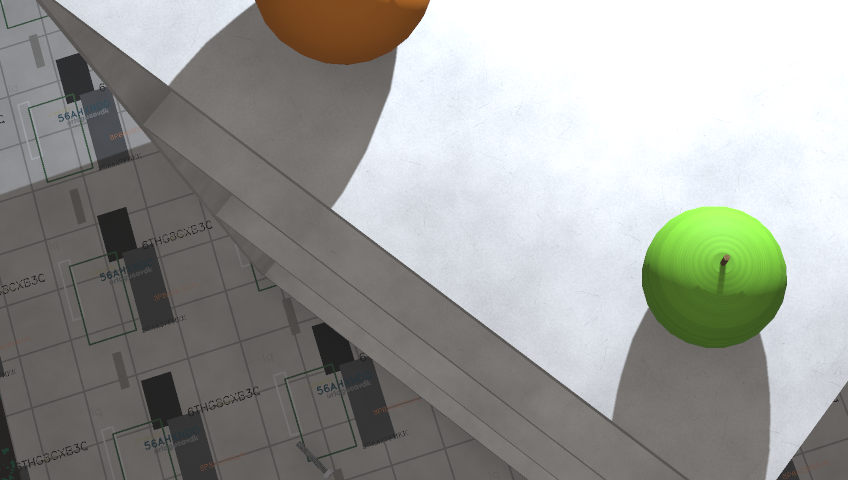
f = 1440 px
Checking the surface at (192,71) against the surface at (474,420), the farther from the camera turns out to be the surface at (474,420).
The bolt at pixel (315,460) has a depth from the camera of 1359 millimeters.
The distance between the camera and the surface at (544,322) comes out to 649 millimeters.
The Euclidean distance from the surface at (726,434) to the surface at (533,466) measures 723 millimeters.
